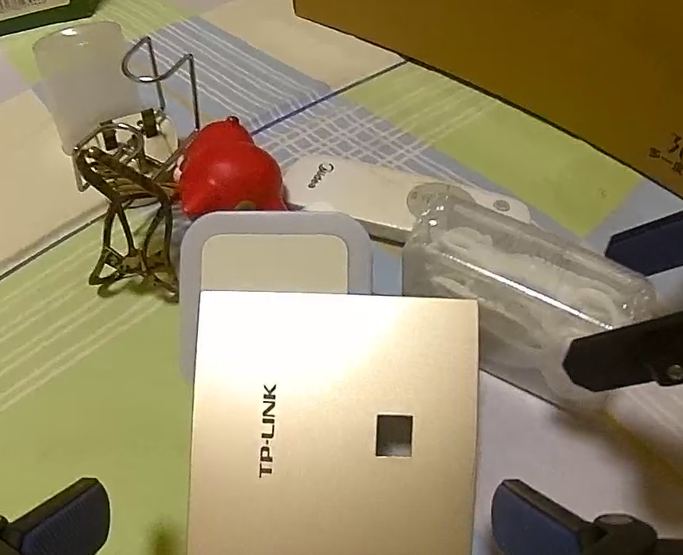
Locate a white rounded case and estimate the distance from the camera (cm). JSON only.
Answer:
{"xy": [273, 264], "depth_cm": 19.7}

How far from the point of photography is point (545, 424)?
0.209 m

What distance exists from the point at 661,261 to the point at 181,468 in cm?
18.8

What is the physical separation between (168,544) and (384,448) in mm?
79

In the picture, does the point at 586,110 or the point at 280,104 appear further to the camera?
the point at 280,104

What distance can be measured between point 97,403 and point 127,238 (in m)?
0.080

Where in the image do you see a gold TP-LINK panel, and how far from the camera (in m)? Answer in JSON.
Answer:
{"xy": [333, 430], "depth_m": 0.176}

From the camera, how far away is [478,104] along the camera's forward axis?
0.358 m

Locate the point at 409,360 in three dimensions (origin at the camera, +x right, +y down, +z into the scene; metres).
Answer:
(0.021, 0.025, 0.181)

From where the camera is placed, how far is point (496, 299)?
0.632 ft

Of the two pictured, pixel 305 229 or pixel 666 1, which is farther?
pixel 666 1

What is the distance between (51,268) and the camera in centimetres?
26.4

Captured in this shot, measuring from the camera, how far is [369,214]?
0.266 meters

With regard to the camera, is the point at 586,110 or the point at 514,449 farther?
the point at 586,110

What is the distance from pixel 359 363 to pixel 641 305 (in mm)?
97

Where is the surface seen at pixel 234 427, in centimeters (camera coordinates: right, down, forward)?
(-3.3, 4.6, 17.6)

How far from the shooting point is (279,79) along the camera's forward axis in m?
0.374

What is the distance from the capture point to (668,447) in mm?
201

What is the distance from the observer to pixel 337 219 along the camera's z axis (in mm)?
201
